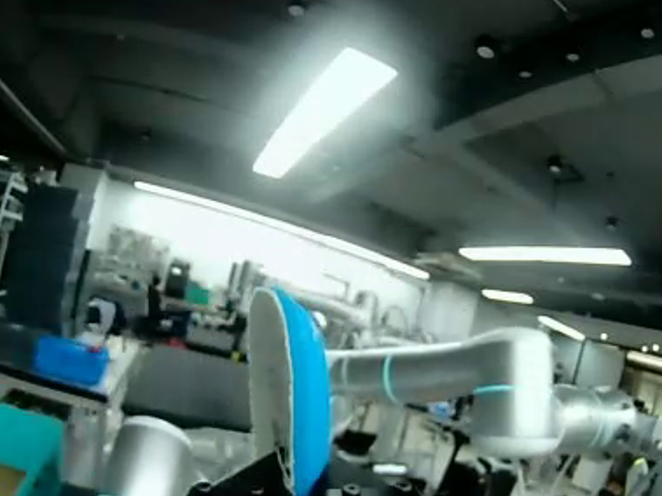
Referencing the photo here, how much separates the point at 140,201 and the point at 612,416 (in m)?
5.331

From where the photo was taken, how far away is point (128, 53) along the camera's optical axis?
2760 mm

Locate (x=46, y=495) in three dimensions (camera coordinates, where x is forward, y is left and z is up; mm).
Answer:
(396, 510, -412)

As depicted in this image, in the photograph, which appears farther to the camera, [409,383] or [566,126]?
[566,126]

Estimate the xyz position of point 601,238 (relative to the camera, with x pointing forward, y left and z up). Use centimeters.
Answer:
(347.6, -314.7, 29.1)

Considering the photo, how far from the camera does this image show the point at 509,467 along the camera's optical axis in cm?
188.2

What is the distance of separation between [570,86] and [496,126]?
0.736 meters

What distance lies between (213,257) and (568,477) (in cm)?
538.9

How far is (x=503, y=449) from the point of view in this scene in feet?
1.313

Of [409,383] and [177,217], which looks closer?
[409,383]

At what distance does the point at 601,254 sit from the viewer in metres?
3.029

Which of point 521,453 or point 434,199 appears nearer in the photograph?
point 521,453

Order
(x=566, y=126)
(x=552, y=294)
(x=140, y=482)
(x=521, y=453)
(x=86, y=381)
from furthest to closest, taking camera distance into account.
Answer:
(x=552, y=294) > (x=566, y=126) > (x=86, y=381) > (x=521, y=453) > (x=140, y=482)

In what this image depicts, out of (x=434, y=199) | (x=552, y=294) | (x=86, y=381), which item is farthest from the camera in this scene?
(x=552, y=294)

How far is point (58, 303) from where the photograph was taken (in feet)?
4.562

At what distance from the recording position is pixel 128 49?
2706 mm

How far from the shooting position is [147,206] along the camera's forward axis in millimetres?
4679

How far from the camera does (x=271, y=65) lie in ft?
8.943

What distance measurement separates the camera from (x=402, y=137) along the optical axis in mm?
3074

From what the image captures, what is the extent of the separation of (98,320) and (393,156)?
10.192 feet

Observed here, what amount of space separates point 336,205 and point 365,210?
1.441ft

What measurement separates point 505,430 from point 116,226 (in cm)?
514.9

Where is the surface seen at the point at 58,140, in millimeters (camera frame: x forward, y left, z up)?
(3803, 3511, 1649)
